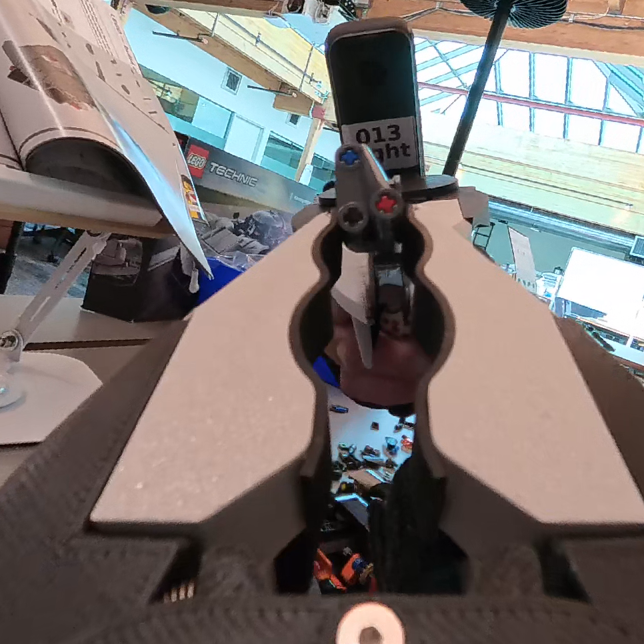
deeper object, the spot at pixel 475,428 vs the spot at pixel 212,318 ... the spot at pixel 212,318
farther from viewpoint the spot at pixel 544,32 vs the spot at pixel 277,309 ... the spot at pixel 544,32
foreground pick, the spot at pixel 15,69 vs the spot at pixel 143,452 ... the spot at pixel 143,452
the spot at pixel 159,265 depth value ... 74.8 centimeters
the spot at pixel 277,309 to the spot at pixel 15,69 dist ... 35.6 centimeters
